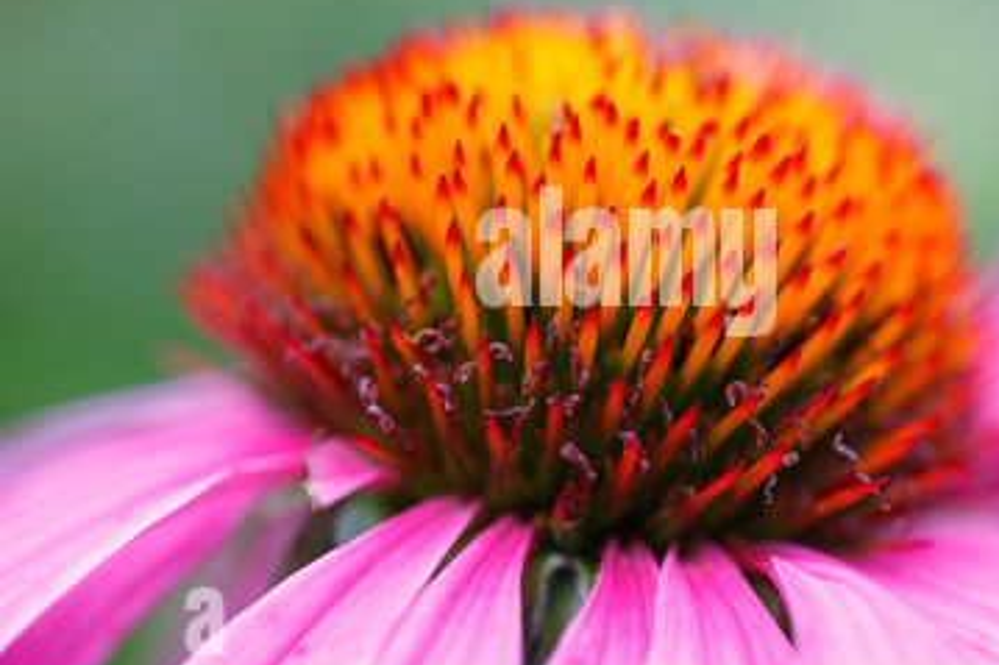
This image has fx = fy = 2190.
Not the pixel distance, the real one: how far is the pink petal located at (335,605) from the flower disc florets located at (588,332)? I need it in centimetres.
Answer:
1.6 centimeters.
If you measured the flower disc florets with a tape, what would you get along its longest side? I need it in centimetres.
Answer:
3.4 centimeters.
